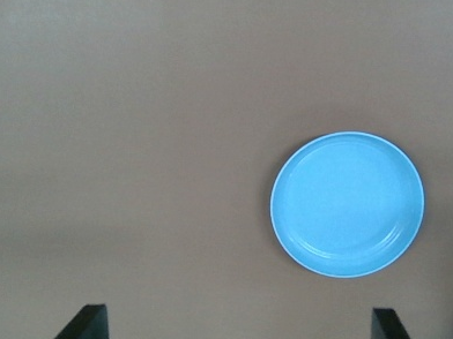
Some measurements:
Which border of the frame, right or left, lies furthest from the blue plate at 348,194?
left
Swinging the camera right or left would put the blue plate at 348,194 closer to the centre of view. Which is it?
right
